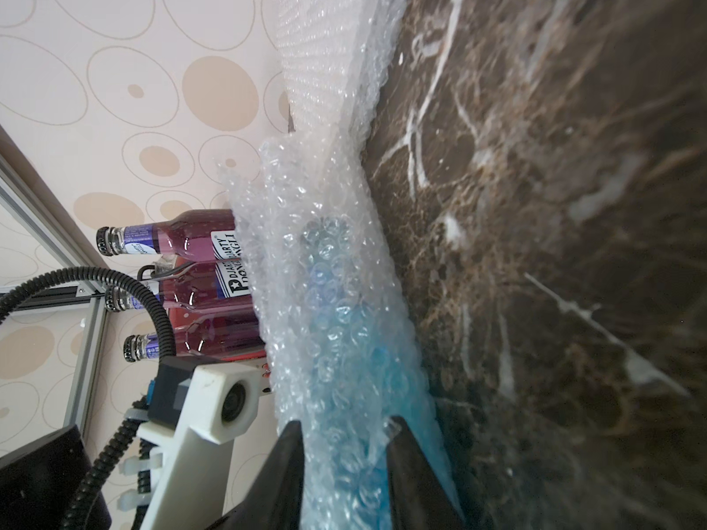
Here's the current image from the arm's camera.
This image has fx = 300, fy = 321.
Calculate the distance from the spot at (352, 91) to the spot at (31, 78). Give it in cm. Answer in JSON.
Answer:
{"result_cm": 47.6}
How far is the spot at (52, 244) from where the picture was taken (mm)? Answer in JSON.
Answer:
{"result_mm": 524}
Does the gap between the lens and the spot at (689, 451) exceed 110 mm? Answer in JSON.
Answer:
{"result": false}
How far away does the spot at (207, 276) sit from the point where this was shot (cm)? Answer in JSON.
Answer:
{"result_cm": 31.8}
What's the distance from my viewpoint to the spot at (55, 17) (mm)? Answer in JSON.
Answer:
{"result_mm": 324}
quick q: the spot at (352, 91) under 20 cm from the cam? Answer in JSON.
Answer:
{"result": true}
